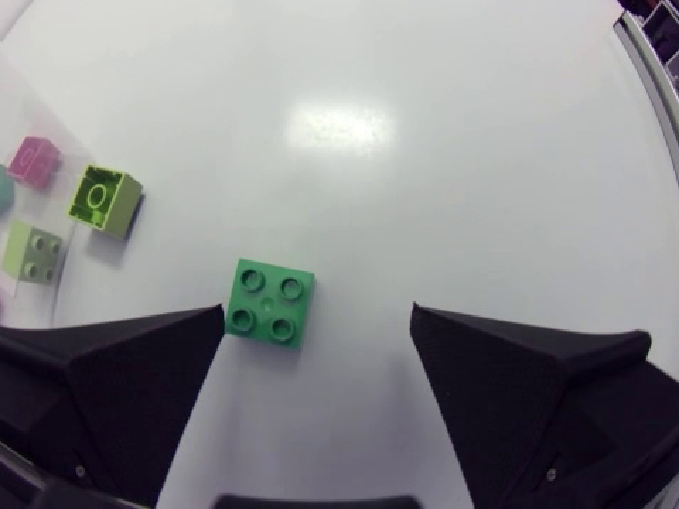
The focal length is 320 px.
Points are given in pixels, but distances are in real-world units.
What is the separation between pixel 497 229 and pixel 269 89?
147 mm

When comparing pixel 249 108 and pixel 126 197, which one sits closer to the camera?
pixel 126 197

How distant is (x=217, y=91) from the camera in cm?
16.2

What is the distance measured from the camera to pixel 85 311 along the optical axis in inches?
5.35

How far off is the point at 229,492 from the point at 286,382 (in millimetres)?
72

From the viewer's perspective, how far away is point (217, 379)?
0.441 ft

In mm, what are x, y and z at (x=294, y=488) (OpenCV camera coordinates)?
(-19, 116, 126)

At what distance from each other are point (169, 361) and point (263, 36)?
199 mm

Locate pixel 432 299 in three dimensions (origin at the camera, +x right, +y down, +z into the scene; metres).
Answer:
(0.043, 0.021, 0.145)

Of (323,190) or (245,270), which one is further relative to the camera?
(323,190)

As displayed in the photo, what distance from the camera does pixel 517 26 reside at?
18.5 cm

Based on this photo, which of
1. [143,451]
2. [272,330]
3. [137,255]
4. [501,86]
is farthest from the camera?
[501,86]

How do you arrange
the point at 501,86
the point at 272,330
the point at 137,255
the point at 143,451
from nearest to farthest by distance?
the point at 143,451, the point at 272,330, the point at 137,255, the point at 501,86

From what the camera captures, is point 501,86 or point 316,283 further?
point 501,86

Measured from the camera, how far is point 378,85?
16.5 cm

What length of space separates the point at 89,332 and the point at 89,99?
213mm

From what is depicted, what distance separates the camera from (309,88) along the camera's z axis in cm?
16.3

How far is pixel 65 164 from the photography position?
125 millimetres

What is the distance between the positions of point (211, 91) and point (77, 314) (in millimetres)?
155

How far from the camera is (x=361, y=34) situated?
0.173 m

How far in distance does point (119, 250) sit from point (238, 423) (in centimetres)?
10.8

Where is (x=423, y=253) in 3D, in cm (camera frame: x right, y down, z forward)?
(4.0, 0.0, 14.9)

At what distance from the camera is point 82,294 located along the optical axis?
0.451 feet
